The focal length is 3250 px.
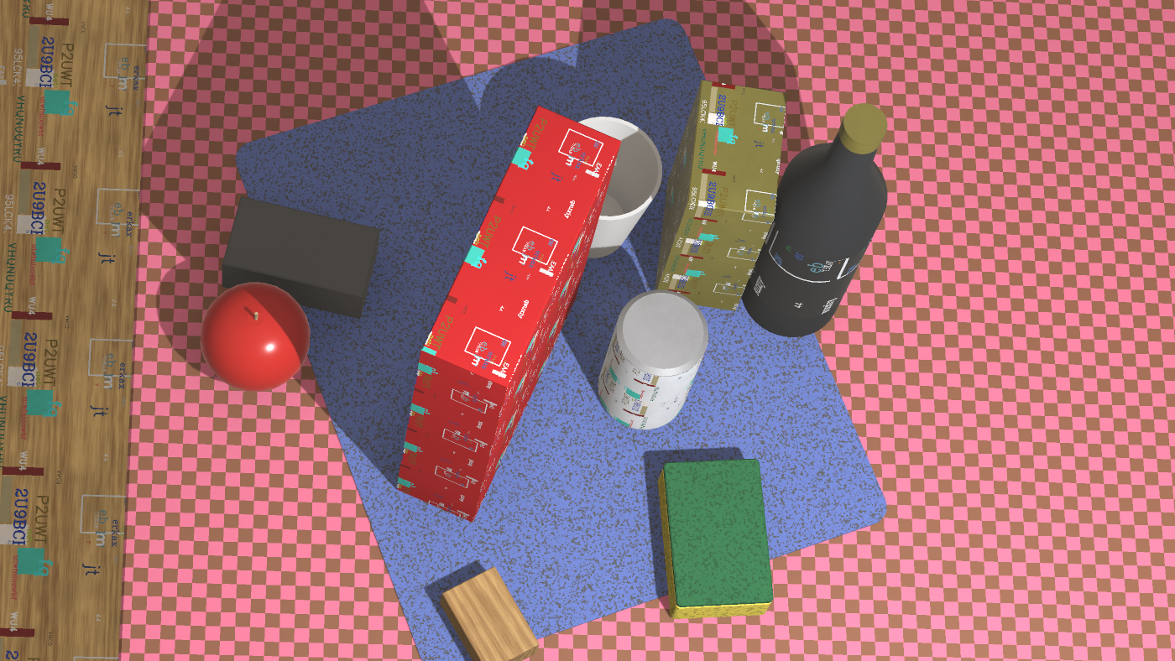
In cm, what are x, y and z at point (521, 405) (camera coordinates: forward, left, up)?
(233.9, 4.7, -5.4)

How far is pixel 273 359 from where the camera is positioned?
2.328 m

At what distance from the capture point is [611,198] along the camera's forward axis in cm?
246.6

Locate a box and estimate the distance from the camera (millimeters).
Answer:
(504,312), 2117 millimeters

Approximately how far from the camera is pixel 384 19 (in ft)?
8.219

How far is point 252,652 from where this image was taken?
91.06 inches

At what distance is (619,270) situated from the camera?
8.036 ft

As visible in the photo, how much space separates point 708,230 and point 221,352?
360 millimetres

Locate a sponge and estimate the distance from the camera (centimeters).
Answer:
[715,538], 234.1 centimeters

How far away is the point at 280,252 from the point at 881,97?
49.4 cm

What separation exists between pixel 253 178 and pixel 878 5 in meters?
0.513

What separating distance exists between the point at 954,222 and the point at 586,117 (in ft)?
0.965

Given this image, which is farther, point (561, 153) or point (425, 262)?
point (425, 262)

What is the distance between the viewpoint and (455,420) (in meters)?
2.192

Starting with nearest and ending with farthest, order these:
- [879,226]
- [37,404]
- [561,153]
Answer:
[561,153], [879,226], [37,404]

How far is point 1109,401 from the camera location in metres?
2.457

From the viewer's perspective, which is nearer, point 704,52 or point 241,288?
point 241,288

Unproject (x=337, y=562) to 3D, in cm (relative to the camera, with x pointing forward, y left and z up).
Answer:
(234.4, 18.0, -16.7)

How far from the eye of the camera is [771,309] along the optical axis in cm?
241.0
